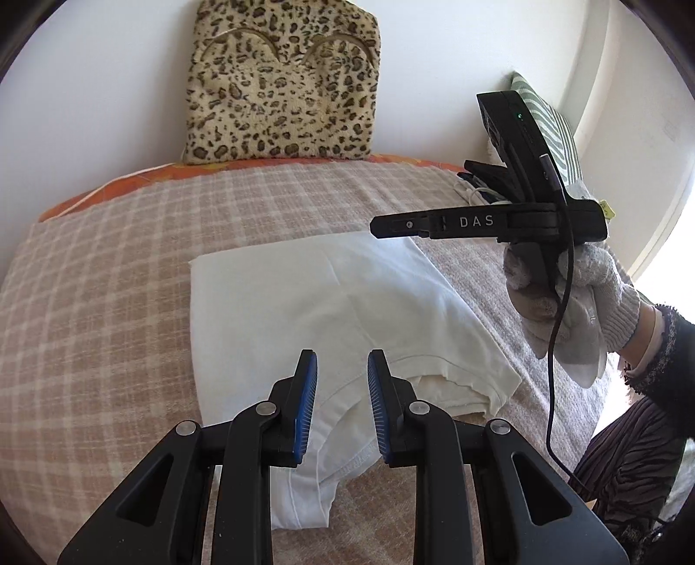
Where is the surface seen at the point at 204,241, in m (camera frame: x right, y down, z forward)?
(-0.147, -0.050, 0.255)

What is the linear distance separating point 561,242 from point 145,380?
0.983ft

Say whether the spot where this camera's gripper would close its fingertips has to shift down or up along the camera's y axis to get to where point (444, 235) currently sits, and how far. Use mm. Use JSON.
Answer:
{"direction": "up", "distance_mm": 66}

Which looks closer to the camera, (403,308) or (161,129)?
(403,308)

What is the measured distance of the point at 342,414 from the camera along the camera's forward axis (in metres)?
0.161

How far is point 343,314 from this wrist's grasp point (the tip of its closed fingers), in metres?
0.081

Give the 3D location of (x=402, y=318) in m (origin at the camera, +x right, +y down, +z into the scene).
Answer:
(0.051, 0.025, 0.221)

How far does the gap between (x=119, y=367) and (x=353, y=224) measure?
29.2 cm

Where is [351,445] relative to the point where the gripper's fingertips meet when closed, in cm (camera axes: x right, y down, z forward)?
(0.6, 6.6, 1.9)

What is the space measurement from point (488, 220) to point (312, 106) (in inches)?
17.13

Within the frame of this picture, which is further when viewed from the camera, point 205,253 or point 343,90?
point 343,90

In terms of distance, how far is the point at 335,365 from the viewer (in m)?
0.183

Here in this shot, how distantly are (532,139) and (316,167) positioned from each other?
0.364 meters

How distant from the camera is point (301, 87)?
38.4 cm

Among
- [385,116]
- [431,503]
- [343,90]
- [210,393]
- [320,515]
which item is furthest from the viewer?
[385,116]

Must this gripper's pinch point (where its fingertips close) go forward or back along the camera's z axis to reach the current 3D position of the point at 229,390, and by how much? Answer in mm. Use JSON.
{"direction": "forward", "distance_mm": 21}

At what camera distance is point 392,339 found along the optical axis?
20.6cm

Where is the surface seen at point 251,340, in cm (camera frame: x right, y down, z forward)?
(-6.4, 3.7, 17.8)

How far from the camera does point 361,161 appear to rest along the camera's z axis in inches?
18.71

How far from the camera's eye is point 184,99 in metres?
0.340

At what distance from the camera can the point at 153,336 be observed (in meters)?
0.174

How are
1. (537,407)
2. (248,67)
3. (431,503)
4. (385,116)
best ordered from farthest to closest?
(385,116), (248,67), (537,407), (431,503)

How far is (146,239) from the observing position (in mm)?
241

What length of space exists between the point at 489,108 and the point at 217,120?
1.388ft

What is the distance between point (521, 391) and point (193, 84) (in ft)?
2.046

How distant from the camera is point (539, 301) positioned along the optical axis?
155mm

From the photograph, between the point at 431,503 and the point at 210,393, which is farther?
the point at 210,393
